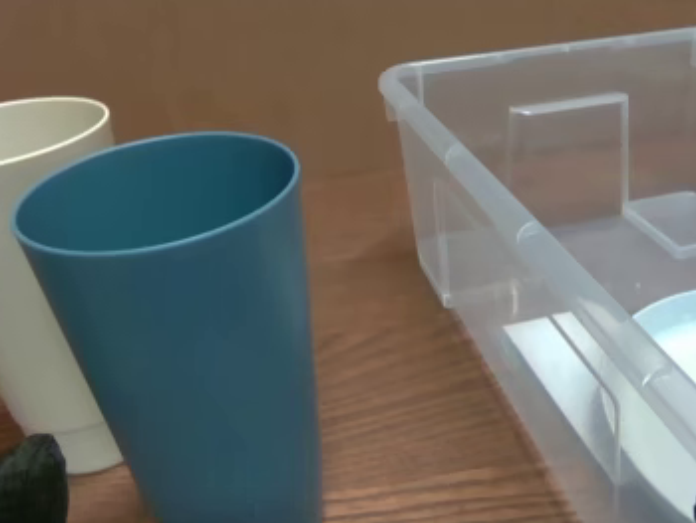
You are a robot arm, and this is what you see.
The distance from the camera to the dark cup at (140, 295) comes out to 176 mm.
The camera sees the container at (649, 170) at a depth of 489 mm.
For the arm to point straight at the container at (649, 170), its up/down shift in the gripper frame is 95 mm down.
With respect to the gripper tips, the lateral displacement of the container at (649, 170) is 197 mm to the right.
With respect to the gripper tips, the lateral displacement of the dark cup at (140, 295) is 67 mm to the left.
